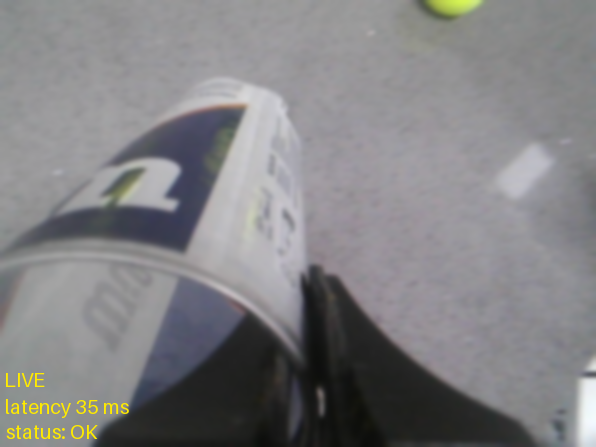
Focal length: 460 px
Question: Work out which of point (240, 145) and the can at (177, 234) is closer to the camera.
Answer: That would be the can at (177, 234).

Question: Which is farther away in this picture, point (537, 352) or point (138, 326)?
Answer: Point (537, 352) is the more distant one.

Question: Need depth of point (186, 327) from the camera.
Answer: Depth: 13.9 centimeters.

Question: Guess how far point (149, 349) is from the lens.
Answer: The depth is 13.7 centimeters.

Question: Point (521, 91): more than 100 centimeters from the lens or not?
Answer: no

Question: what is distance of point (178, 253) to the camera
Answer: It's roughly 8.5 centimeters from the lens.

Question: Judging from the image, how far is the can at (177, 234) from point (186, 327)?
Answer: Best guess: 5.8 centimeters.

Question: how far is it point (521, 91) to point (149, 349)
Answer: The distance is about 44.4 centimeters.

